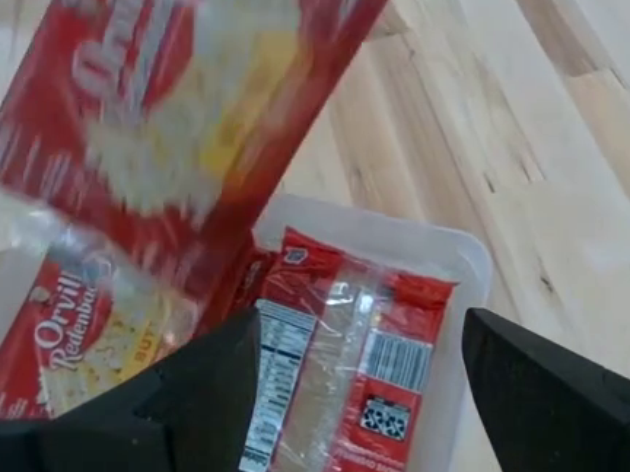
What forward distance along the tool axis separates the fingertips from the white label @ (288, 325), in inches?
6 inches
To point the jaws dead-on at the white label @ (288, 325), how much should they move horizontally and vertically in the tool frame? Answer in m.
Left 0.03 metres, down 0.08 metres
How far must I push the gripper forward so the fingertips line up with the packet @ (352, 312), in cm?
15 centimetres
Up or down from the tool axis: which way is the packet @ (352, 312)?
Down
